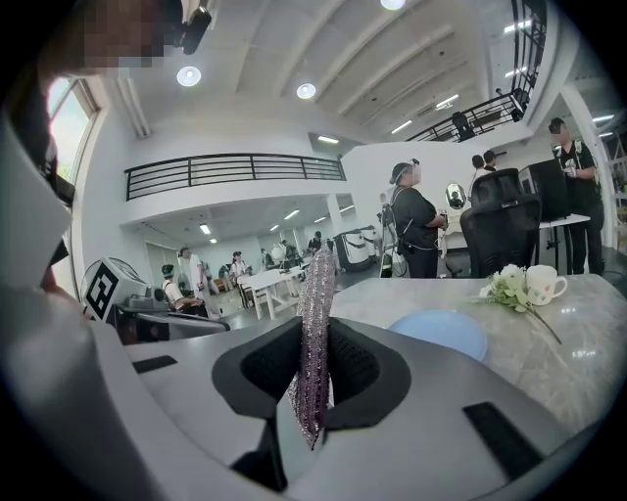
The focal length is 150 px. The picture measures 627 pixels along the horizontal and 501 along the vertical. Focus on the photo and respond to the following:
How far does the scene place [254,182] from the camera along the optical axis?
3.165 meters

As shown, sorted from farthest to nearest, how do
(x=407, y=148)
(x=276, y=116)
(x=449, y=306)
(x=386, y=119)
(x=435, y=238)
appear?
(x=386, y=119), (x=276, y=116), (x=407, y=148), (x=435, y=238), (x=449, y=306)

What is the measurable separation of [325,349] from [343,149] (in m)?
6.093

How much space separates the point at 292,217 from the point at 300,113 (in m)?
3.521

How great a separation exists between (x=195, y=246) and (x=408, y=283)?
5032 millimetres

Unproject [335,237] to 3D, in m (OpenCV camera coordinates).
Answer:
(0.526, -0.232, 3.907)

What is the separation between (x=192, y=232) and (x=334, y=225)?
420.6cm

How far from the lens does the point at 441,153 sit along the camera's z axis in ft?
7.832

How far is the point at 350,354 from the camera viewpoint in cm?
7.1

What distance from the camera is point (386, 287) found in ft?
2.344

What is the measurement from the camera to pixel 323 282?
0.109 metres

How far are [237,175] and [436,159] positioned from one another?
457.9cm

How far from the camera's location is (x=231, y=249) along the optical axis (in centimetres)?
417.1

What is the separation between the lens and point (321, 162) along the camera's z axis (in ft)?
14.145

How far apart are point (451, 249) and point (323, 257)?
3869mm

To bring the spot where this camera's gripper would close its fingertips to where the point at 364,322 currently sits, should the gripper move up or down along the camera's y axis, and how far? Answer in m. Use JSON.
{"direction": "down", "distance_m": 0.217}

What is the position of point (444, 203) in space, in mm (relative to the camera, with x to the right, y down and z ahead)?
(2813, -942, 2594)

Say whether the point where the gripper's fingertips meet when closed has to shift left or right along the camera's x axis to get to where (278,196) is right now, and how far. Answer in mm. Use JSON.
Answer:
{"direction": "left", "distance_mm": 887}

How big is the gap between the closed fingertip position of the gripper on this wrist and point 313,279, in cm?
2.8

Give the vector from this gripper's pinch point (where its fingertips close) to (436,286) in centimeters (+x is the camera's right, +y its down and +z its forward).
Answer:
(53.9, 12.5, 43.2)

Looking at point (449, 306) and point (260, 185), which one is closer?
point (449, 306)

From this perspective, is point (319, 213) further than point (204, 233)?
Yes

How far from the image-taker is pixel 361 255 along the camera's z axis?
361.4cm

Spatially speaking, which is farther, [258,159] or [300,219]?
[300,219]

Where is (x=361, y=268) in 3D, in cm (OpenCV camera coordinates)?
(111.3, 55.7, 354.7)

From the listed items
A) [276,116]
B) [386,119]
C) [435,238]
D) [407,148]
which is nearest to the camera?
[435,238]

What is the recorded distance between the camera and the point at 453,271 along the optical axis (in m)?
0.802
